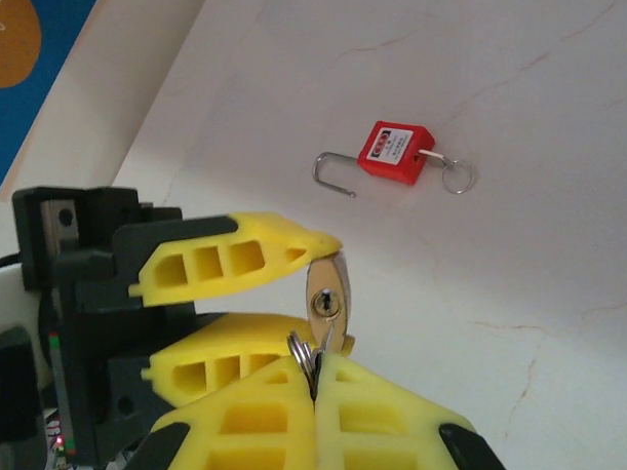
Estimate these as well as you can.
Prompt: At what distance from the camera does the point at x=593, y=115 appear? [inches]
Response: 9.3

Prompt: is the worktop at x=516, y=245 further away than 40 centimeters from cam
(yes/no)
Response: No.

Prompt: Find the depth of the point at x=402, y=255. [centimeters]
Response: 28.3

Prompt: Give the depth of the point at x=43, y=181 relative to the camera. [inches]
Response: 25.3

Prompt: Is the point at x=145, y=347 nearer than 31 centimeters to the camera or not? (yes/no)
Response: Yes.

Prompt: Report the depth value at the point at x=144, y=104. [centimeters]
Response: 70.6

